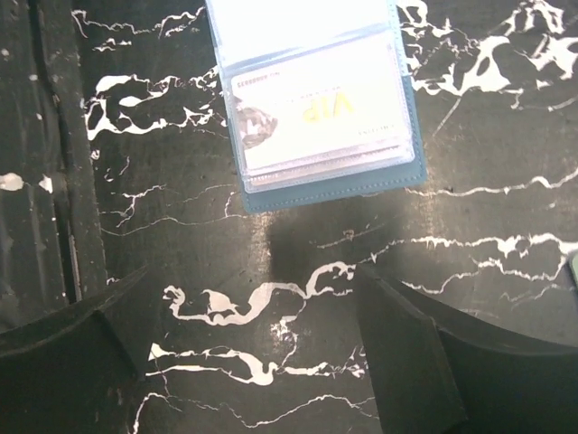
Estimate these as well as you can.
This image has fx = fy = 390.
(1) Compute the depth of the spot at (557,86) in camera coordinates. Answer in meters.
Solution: ~0.204 m.
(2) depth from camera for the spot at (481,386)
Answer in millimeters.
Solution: ~65 mm.
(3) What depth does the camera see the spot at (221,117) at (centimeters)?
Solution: ~23.5 cm.
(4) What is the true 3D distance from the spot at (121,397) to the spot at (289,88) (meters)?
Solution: ~0.170 m.
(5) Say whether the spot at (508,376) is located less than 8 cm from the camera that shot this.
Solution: Yes.
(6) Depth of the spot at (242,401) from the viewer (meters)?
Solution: ~0.245 m.
